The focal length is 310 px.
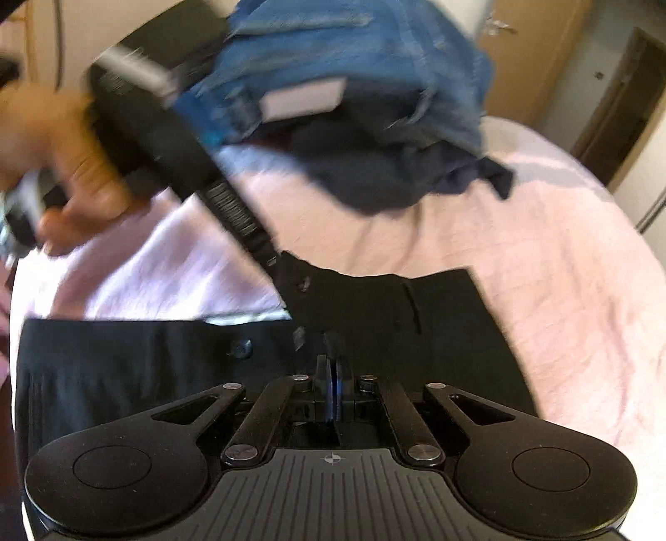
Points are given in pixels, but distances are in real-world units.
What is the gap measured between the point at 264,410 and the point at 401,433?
34mm

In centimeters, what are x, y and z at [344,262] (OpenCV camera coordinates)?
(1.6, -2.5, 29.7)

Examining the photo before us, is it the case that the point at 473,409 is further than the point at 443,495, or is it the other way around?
the point at 473,409

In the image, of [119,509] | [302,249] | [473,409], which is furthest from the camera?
[302,249]

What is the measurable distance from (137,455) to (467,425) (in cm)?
7.4

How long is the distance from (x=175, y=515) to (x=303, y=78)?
0.31m

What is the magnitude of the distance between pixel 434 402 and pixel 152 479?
0.07 m

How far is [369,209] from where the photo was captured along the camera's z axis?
0.34 meters

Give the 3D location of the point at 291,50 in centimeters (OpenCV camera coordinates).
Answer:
(-3.3, -21.9, 22.1)

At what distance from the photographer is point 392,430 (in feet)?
0.21

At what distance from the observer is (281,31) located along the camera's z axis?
0.683 feet

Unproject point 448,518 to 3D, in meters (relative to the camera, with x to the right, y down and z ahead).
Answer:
(0.020, 0.038, 0.038)

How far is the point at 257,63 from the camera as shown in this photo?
224mm

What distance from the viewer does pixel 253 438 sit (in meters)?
0.06

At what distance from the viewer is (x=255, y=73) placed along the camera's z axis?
0.23m

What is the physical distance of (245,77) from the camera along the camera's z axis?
0.23 meters

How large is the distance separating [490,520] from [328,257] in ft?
0.89

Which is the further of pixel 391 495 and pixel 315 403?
pixel 315 403

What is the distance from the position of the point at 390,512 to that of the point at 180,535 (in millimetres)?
35

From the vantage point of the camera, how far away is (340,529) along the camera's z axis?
0.04 metres

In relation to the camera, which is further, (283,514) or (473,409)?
(473,409)

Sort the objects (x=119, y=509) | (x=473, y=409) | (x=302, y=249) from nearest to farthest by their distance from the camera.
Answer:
(x=119, y=509) → (x=473, y=409) → (x=302, y=249)

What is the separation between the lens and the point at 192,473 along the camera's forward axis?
0.05m
